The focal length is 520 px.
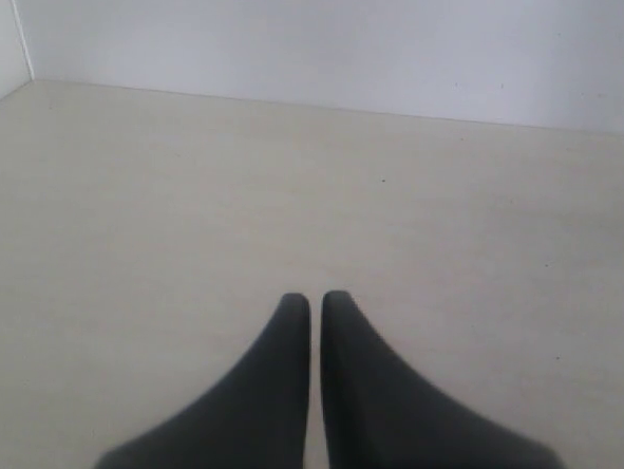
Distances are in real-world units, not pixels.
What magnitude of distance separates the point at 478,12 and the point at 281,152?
0.265 metres

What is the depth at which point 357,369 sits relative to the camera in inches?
3.25

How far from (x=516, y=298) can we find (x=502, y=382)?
8.6 centimetres

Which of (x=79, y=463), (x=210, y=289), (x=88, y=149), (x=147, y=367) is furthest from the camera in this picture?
(x=88, y=149)

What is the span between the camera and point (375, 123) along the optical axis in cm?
63.3

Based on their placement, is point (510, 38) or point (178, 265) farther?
point (510, 38)

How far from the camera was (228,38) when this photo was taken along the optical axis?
614 millimetres

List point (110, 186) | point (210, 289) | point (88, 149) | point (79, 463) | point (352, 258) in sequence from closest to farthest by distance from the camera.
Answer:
point (79, 463), point (210, 289), point (352, 258), point (110, 186), point (88, 149)

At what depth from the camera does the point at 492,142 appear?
0.615m

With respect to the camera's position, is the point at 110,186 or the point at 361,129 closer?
the point at 110,186

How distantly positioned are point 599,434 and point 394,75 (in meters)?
0.439

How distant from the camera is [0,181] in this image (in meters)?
0.476

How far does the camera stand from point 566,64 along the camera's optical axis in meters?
0.585

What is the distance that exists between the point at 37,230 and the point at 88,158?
119 mm

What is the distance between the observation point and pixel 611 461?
0.982 ft

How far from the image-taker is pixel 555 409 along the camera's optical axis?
32.4 cm

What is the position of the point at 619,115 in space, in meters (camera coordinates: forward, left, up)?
(0.614, -0.364, 0.141)

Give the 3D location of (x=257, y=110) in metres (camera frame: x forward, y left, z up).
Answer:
(0.636, 0.068, 0.153)

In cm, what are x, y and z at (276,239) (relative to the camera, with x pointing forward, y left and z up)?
(43.6, 3.0, -0.4)

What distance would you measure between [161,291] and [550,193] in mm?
391

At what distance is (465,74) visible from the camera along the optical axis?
23.83 inches

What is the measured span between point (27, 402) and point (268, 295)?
160 mm

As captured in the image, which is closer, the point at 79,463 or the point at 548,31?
the point at 79,463
